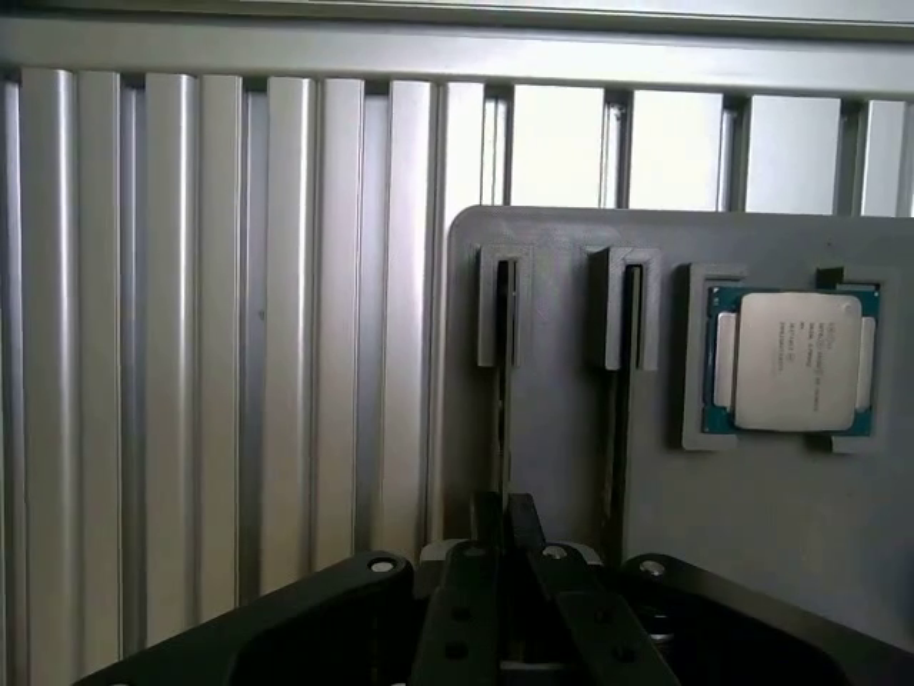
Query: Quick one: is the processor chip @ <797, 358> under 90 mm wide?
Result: yes
